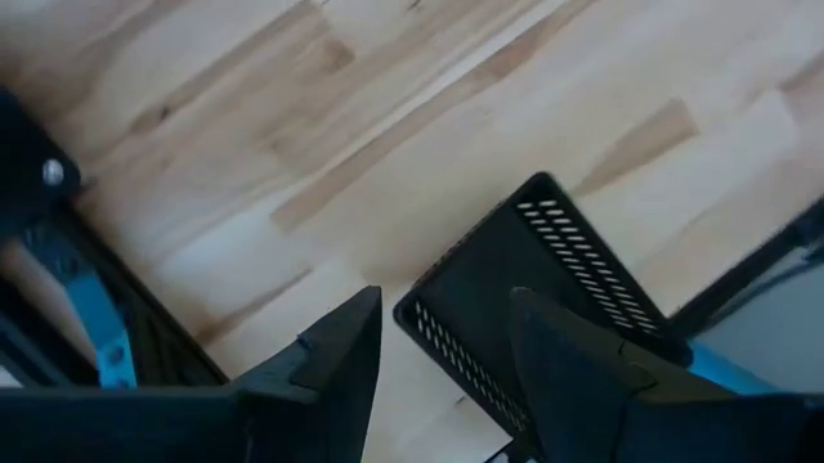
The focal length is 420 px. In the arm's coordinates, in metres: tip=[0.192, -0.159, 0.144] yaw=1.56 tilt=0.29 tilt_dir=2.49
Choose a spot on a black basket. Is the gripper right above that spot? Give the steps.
Black basket: at (533, 248)
Spot straight below the gripper: (388, 235)
Gap right in the picture ~ 0.097 m
Gap up in the picture ~ -0.011 m
Picture right, in the arm's axes = (cos(yaw), sin(yaw)) = (cos(1.56), sin(1.56)) = (0.011, 1.000)
Picture up, in the arm's axes = (-sin(yaw), cos(yaw)) = (-1.000, 0.011)
Move = gap right * picture right + gap up * picture up = 0.097 * (0.011, 1.000) + (-0.011) * (-1.000, 0.011) = (0.012, 0.097) m
Target = tip + move = (0.192, -0.159) + (0.012, 0.097) = (0.204, -0.062) m
Distance to move = sqrt(0.012**2 + 0.097**2) = 0.098 m
Lined up (within 0.02 m)? 0.098 >= 0.02, so no
